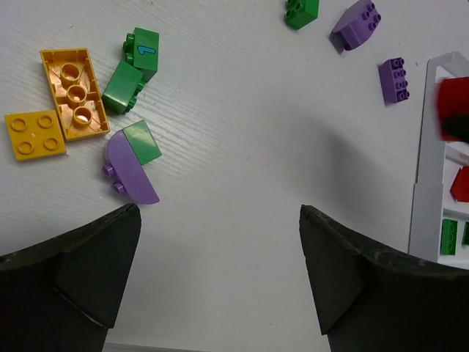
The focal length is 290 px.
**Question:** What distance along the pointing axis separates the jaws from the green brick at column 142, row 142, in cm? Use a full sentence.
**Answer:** The gripper's remaining advance to be level with the green brick at column 142, row 142 is 8.3 cm.

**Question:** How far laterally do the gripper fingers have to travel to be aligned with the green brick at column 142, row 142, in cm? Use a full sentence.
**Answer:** In the left-right direction, the green brick at column 142, row 142 is displaced from the claw by 6.3 cm to the left.

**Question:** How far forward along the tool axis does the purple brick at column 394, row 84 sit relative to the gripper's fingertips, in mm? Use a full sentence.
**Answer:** Measured along the approach axis, the fingertips are short of the purple brick at column 394, row 84 by 288 mm.

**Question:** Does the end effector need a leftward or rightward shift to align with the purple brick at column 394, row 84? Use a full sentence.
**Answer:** To grasp the purple brick at column 394, row 84, the jaws have to slide right.

